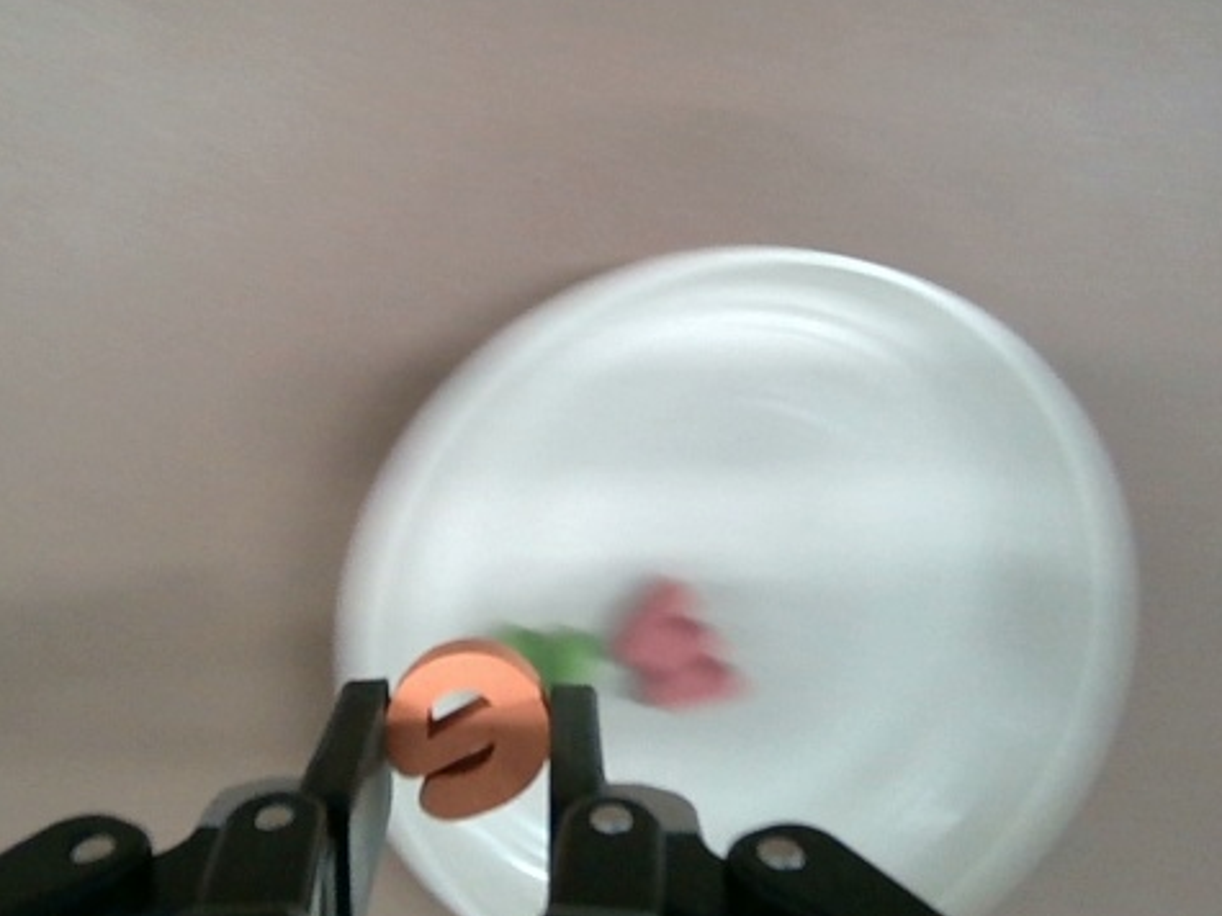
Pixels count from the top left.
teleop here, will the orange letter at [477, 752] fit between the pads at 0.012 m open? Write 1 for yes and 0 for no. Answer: 0
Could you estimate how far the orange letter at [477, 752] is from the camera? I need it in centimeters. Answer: Roughly 15.1 cm
